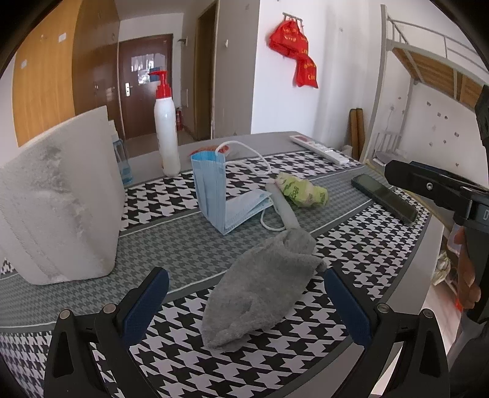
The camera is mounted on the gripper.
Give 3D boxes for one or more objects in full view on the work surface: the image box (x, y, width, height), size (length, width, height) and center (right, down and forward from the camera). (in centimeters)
- gray cloth: [201, 228, 121, 123], [15.5, 7.2, 2.7], [1.7, 7.4, 16.3] cm

